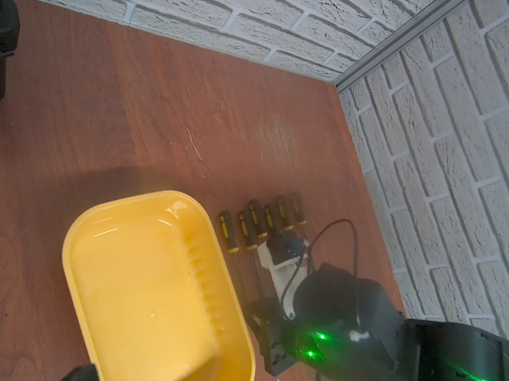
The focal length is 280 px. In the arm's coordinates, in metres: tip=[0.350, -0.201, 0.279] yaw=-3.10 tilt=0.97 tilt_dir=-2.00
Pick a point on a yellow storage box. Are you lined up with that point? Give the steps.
Yellow storage box: at (146, 272)
Going straight down, the gripper lands at: (96, 340)
Gap right in the picture ≈ 0.046 m
Gap up in the picture ≈ 0.072 m
Picture right, in the arm's axes = (cos(yaw), sin(yaw)) = (cos(-3.10), sin(-3.10)) = (-0.999, -0.042)
Picture up, in the arm's axes = (-sin(yaw), cos(yaw)) = (0.042, -0.999)
Move = gap right × picture right + gap up × picture up = 0.046 × (-0.999, -0.042) + 0.072 × (0.042, -0.999) = (-0.043, -0.074) m
Goal = tip + move = (0.350, -0.201) + (-0.043, -0.074) = (0.307, -0.275) m
Distance to move = √((-0.043)² + (-0.074)²) = 0.086 m
Lined up (within 0.02 m)? 0.086 ≥ 0.02, so no
